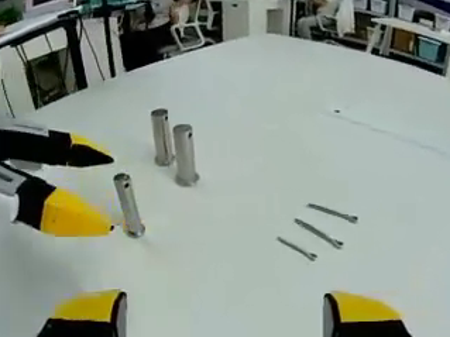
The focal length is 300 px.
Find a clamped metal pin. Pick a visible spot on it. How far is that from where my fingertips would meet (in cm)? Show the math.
Where the fingertips would meet: pixel (217, 300), depth ≈ 12.5 cm
Clamped metal pin: pixel (160, 116), depth ≈ 31.7 cm
Forward = object depth − fingertip depth = 31.7 − 12.5 = 19.2 cm
Right of the fingertips ≈ -5.7 cm
Down from the fingertips ≈ -11.3 cm
Total distance = √(forward² + right² + down²) = √(19.2² + (-5.7)² + (-11.3)²) = 23.0 cm
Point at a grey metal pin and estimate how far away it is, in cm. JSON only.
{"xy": [308, 227], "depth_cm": 25.8}
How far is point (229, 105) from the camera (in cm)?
49.2
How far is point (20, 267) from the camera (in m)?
0.221
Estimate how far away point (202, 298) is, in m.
0.205
